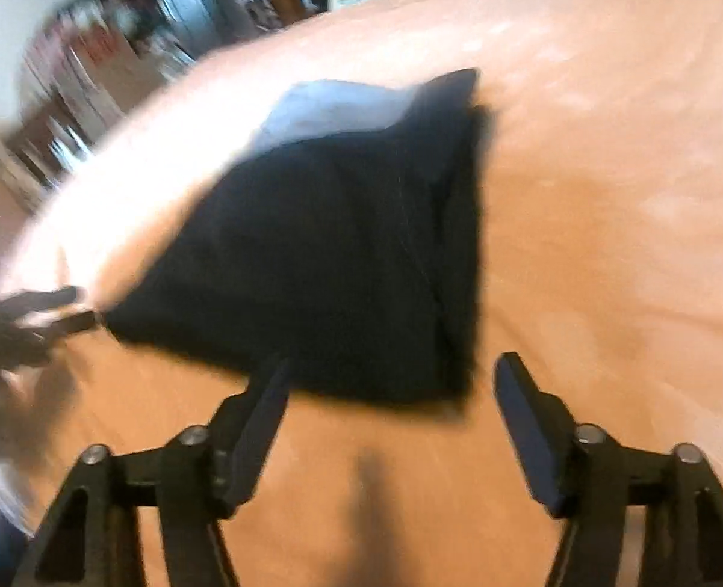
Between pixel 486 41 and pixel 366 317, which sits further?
pixel 486 41

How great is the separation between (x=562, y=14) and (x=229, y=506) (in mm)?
682

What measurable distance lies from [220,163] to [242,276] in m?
0.246

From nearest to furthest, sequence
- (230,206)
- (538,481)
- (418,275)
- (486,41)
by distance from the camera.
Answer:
(538,481) < (418,275) < (230,206) < (486,41)

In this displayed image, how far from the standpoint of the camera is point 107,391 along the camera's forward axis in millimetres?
233

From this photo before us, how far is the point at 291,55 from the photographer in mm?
669

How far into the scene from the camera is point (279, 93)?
0.510 meters

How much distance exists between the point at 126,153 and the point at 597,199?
2.801ft

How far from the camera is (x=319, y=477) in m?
0.154

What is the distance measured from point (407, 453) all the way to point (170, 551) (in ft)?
0.381

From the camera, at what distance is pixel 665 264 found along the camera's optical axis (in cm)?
14.9

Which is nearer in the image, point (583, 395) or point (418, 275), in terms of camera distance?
point (583, 395)

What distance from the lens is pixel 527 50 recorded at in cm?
35.9

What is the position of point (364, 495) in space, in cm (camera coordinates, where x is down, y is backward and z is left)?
(8.7, -14.2, 0.0)

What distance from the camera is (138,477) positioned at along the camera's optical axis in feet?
0.223

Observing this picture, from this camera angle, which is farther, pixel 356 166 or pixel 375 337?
pixel 356 166

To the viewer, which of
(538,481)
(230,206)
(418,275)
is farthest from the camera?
(230,206)

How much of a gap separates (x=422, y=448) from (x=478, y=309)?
0.242 ft

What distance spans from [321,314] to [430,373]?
68 mm

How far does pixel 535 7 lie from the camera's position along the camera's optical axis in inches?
17.72

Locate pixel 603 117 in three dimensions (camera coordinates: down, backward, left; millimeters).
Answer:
(-146, -235, -199)

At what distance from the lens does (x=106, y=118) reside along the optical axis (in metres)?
1.392

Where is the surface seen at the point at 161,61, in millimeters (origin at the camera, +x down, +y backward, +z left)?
(-1322, -1628, 1207)
